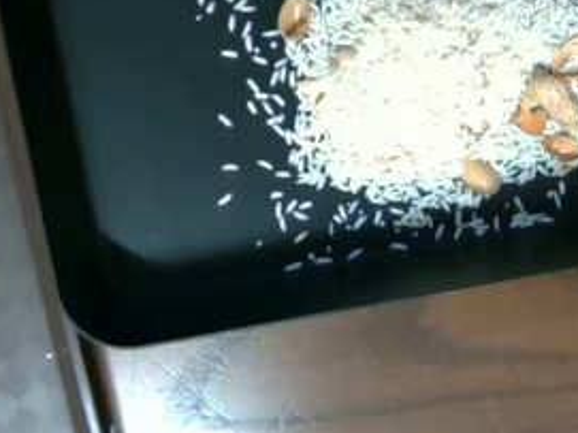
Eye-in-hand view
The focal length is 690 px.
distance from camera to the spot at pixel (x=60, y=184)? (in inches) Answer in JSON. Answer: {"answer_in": 10.3}
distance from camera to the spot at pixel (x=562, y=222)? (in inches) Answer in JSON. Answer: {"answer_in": 11.5}
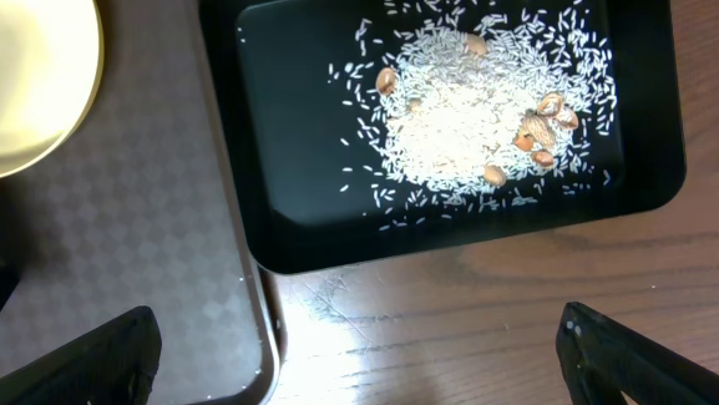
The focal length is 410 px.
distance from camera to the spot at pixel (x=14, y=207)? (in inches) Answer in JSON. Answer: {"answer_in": 11.1}
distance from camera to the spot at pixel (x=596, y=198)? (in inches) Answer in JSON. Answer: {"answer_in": 11.1}
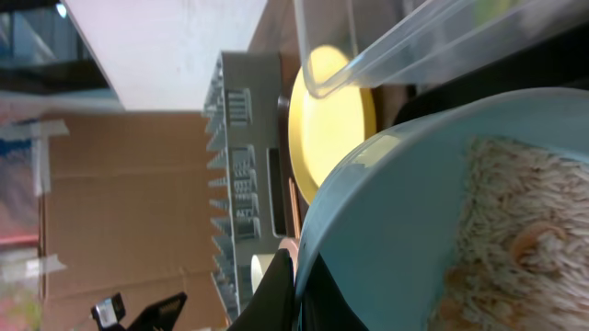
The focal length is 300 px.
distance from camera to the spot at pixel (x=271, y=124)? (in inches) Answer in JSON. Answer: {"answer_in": 19.7}
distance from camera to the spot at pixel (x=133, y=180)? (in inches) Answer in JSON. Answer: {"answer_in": 42.5}
